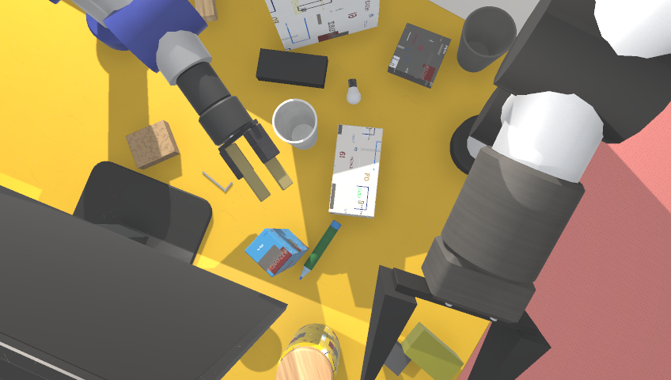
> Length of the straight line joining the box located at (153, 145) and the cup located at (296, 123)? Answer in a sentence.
The vector from the box located at (153, 145) to the cup located at (296, 123) has a length of 9.4 inches.
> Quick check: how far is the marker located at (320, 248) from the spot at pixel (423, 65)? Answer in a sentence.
The real-world distance between the marker located at (320, 248) and the spot at pixel (423, 65) is approximately 13.2 inches.
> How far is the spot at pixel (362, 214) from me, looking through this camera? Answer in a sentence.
The spot at pixel (362, 214) appears at a camera distance of 25.1 inches.
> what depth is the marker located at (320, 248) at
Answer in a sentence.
The distance from the camera to the marker located at (320, 248) comes out to 27.5 inches.
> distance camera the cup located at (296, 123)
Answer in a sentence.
The camera is separated from the cup located at (296, 123) by 28.4 inches.
